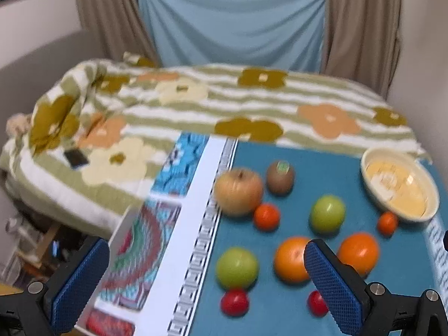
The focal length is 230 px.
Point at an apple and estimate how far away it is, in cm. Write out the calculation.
Location: (239, 188)
Opposite edges: (216, 202), (262, 181)
Apparent size = √((262 − 216)² + (202 − 181)²) = 51 px
Real size ≈ 7.2 cm
Depth = focal length × real size / apparent size = 230 × 7.2 / 51 = 32.5 cm
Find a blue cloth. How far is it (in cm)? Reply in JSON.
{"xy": [197, 22], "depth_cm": 138.0}
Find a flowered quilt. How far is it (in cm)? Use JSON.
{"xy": [125, 115], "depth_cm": 99.8}
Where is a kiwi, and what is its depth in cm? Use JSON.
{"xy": [280, 172], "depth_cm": 36.5}
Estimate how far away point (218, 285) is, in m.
0.274
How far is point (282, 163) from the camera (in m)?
0.379
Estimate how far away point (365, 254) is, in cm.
23.1
